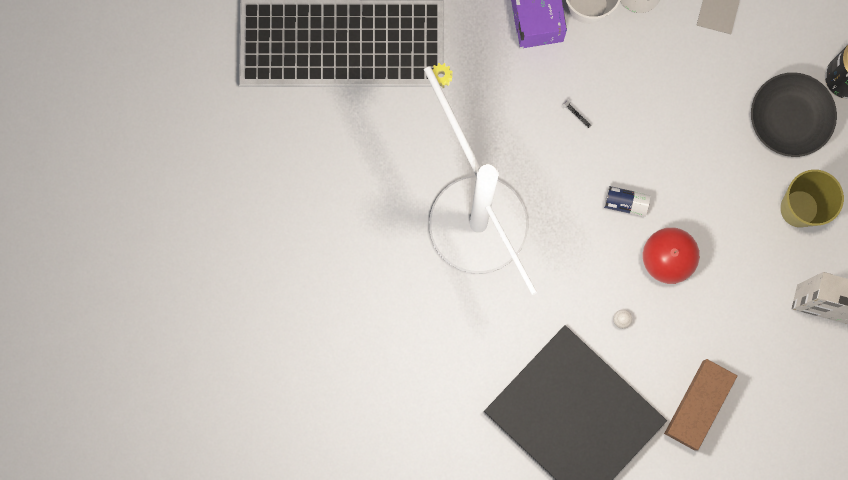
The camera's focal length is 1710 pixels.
The camera depth at the battery located at x=627, y=201 is 8 feet.
Along the camera's viewing axis, the keyboard located at x=339, y=42 is 8 feet out.
Straight-line distance, the spot at pixel x=802, y=134 to the battery located at x=627, y=201: 1 foot.
The spot at pixel x=802, y=134 is at a depth of 8 feet.
From the lens, the spot at pixel x=413, y=74 is about 8 feet away.
The real-world distance between the spot at pixel x=23, y=78 and the box located at x=700, y=404 is approximately 4 feet.
Relative to the camera, the spot at pixel x=147, y=450 sits at a depth of 8 feet.
